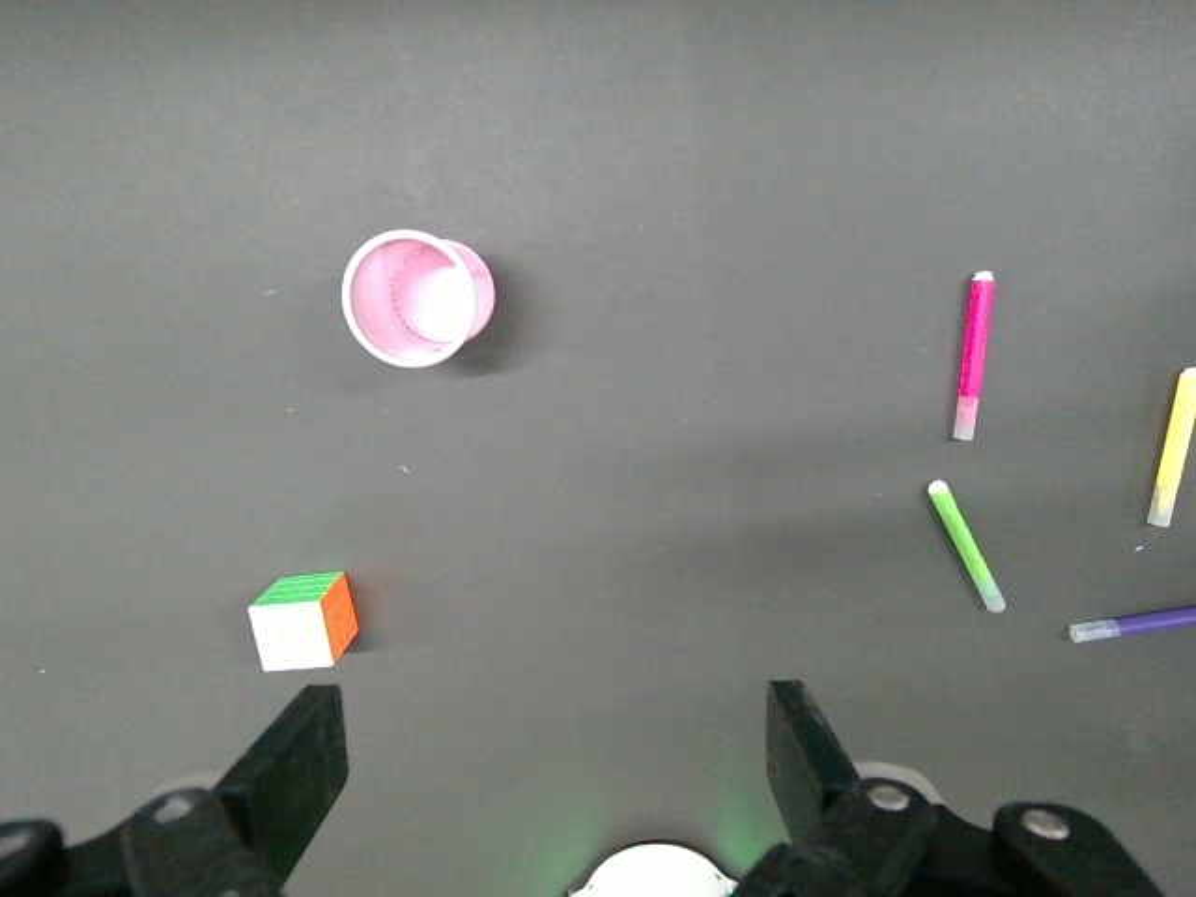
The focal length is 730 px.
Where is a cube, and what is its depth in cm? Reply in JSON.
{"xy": [301, 621], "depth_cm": 59.2}
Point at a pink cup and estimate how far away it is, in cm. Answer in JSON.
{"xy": [415, 298], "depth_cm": 56.9}
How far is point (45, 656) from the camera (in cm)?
67.0
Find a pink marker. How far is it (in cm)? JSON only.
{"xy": [976, 355], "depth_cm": 56.8}
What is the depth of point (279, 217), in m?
0.563
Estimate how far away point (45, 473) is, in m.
0.622
